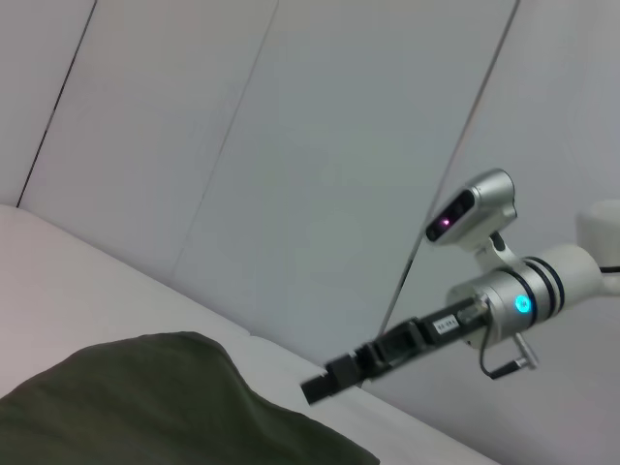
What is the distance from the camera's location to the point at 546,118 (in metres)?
0.821

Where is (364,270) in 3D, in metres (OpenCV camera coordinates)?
(0.093, 0.052, 0.903)

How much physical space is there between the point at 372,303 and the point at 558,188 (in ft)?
1.001

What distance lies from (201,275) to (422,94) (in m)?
0.475

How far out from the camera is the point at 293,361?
0.864 m

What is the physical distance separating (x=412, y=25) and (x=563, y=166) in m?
0.314

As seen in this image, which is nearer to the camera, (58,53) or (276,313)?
(276,313)

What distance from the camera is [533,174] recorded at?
819 millimetres

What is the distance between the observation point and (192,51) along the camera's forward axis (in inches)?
42.27

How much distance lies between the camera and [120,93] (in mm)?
1127

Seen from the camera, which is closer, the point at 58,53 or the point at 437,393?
the point at 437,393

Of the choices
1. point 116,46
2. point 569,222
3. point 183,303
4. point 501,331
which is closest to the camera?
point 501,331

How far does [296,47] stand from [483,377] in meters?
0.598

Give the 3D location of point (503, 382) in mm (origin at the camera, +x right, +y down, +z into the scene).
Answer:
(269, 197, 806)

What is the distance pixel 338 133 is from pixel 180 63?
0.345 meters

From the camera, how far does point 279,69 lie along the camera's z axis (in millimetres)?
1001

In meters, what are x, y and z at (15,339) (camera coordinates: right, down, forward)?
(-0.262, 0.093, 0.541)

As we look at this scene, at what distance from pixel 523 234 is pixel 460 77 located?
0.250m

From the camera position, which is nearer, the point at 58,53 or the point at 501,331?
the point at 501,331

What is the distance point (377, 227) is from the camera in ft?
2.960

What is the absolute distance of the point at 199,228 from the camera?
103.7cm

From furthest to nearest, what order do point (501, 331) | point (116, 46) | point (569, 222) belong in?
point (116, 46) > point (569, 222) > point (501, 331)

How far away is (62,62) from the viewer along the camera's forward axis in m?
1.152
